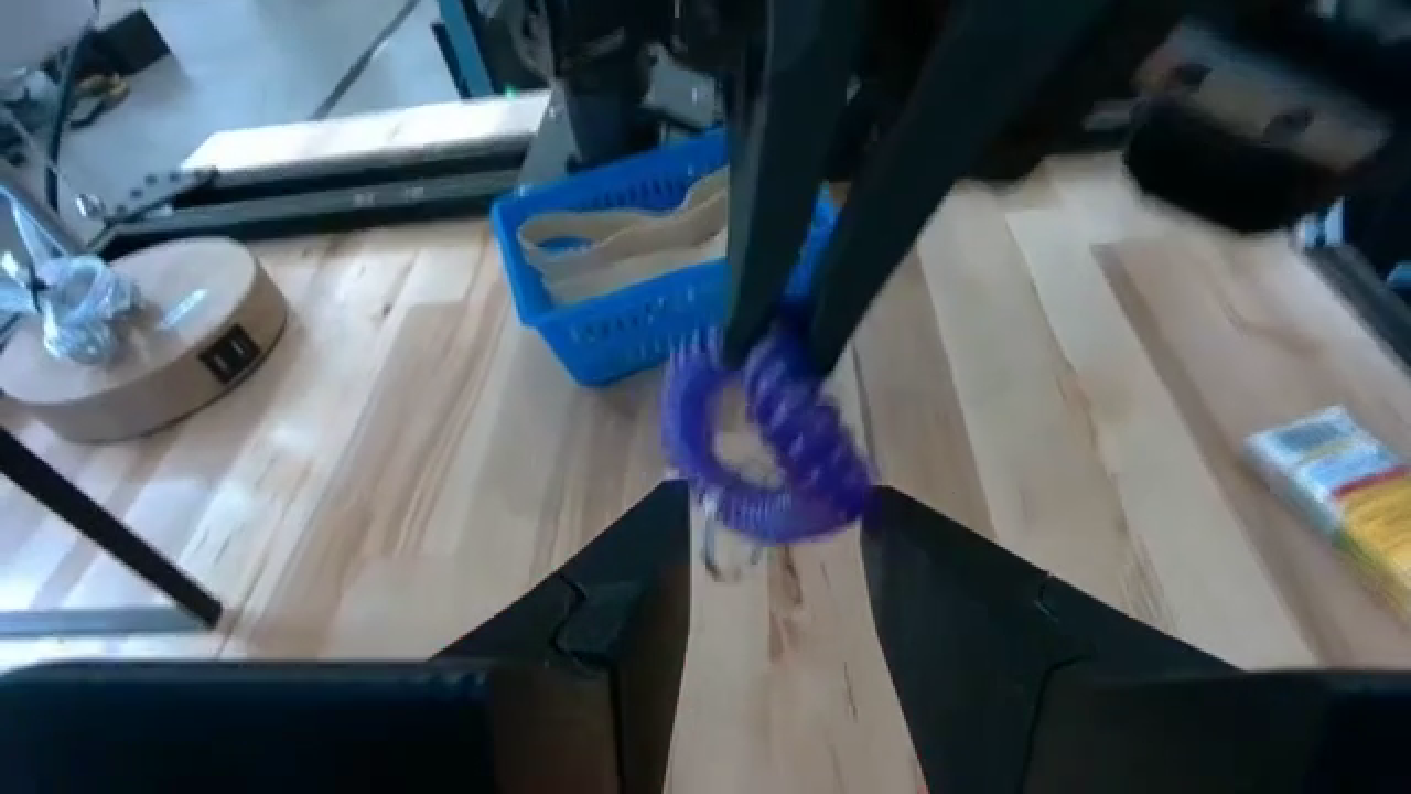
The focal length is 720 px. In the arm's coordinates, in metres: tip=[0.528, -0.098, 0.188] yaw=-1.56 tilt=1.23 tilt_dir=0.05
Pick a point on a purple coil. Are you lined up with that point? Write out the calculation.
Purple coil: at (785, 514)
Going straight down, the gripper lands at: (776, 526)
Gap right in the picture ≈ 0.002 m
Gap up in the picture ≈ -0.004 m
Picture right, in the arm's axes = (cos(yaw), sin(yaw)) = (cos(-1.56), sin(-1.56)) = (0.011, -1.000)
Picture up, in the arm's axes = (-sin(yaw), cos(yaw)) = (1.000, 0.011)
Move = gap right * picture right + gap up * picture up = 0.002 * (0.011, -1.000) + (-0.004) * (1.000, 0.011) = (-0.004, -0.002) m
Goal = tip + move = (0.528, -0.098) + (-0.004, -0.002) = (0.524, -0.100) m
Length of the move = sqrt((-0.004)^2 + (-0.002)^2) = 0.004 m
Lined up (within 0.02 m)? 0.004 < 0.02, so yes
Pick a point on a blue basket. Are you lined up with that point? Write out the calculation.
Blue basket: at (609, 334)
Going straight down, the gripper lands at: (776, 526)
Gap right in the picture ≈ -0.068 m
Gap up in the picture ≈ 0.207 m
Picture right, in the arm's axes = (cos(yaw), sin(yaw)) = (cos(-1.56), sin(-1.56)) = (0.011, -1.000)
Picture up, in the arm's axes = (-sin(yaw), cos(yaw)) = (1.000, 0.011)
Move = gap right * picture right + gap up * picture up = -0.068 * (0.011, -1.000) + 0.207 * (1.000, 0.011) = (0.206, 0.070) m
Goal = tip + move = (0.528, -0.098) + (0.206, 0.070) = (0.734, -0.028) m
Length of the move = sqrt(0.206^2 + 0.070^2) = 0.218 m
Lined up (within 0.02 m)? 0.218 >= 0.02, so no
